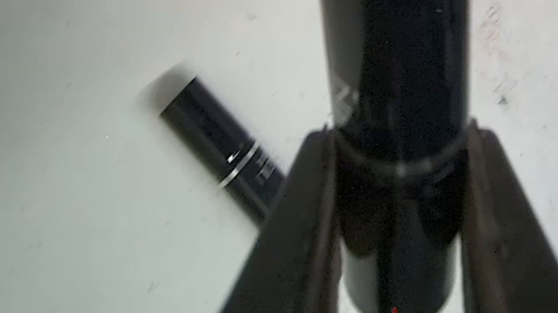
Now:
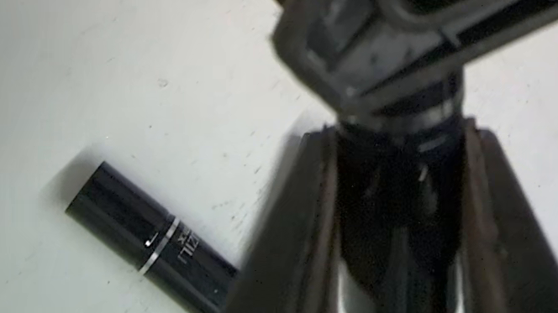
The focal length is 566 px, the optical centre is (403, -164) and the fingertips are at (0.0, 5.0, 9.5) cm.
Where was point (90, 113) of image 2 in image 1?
[185, 32]
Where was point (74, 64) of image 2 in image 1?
out of view
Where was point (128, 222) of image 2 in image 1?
[214, 136]
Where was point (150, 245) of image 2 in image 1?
[231, 161]
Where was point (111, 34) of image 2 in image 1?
out of view
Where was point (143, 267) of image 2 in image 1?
[223, 180]
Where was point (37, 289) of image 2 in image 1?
[128, 181]
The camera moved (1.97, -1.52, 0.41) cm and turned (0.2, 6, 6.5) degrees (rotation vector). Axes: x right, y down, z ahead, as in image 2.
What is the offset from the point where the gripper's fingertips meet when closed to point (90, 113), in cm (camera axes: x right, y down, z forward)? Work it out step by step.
In image 1: (185, 32)
Lens distortion: small
Corrected for the turn = (185, 32) rotated by (-0.2, -6, -6.5) degrees = (139, 71)
Disparity in x = 139 - 90 = 49 px
Pixels from centre = 139 - 403 = -264 px
Depth = (focal length · move right - pixels from centre · move ahead) / disparity = (566 · 1.97 - (-264) · 0.41) / 49 = (1115.02 - (-108.24)) / 49 = 1223.26 / 49 = 25.0 cm
Right of the camera ≈ -13.8 cm
Down from the camera ≈ 11.5 cm
From the fingertips = (right, down, depth) - fingertips = (-13.8, 11.5, 25.0) - (0.0, 5.0, 9.5) = (-13.8, 6.5, 15.5) cm
Between the fingers? no
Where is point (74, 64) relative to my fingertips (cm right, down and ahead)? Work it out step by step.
In image 1: out of view, so can't triangulate
Estimated depth ≈ 25.3 cm
Right of the camera ≈ -14.7 cm
Down from the camera ≈ 9.5 cm
From the fingertips = (right, down, depth) - fingertips = (-14.7, 9.5, 25.3) - (0.0, 5.0, 9.5) = (-14.7, 4.5, 15.8) cm
Between the fingers? no
